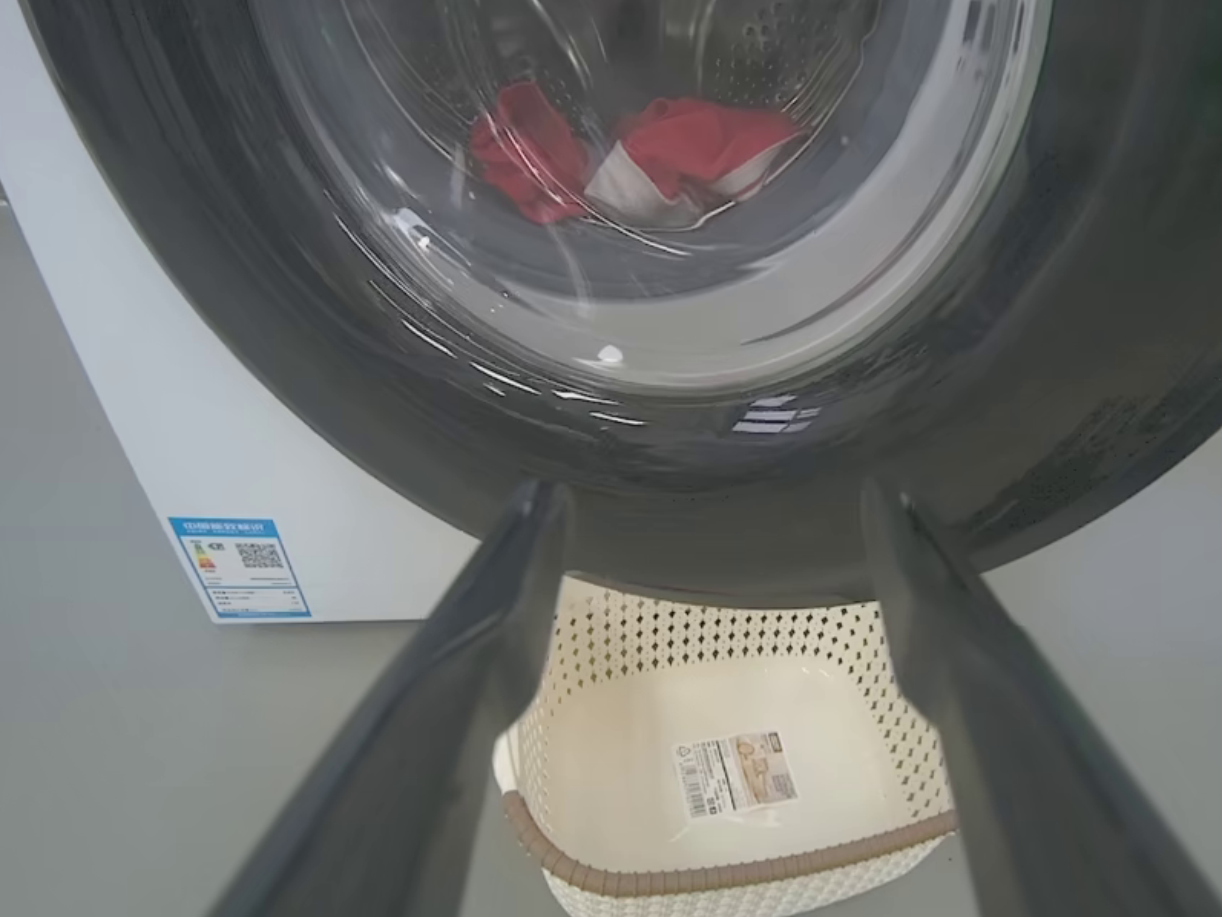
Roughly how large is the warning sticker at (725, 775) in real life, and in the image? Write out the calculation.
Real span ≈ 7.4 cm
Opposite edges: (681, 783), (787, 764)
Span in pixels = sqrt((787 - 681)^2 + (783 - 764)^2) = 108 px
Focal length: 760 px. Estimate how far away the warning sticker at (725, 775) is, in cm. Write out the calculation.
Distance = focal length * real span / span in pixels = 760 * 7.4 / 108 = 52.1 cm
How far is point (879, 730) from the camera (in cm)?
53.3
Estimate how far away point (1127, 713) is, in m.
0.57
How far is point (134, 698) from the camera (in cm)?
52.2
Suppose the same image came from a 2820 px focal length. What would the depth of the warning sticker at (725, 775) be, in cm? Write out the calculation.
Distance = focal length * real span / span in pixels = 2820 * 7.4 / 108 = 193.2 cm
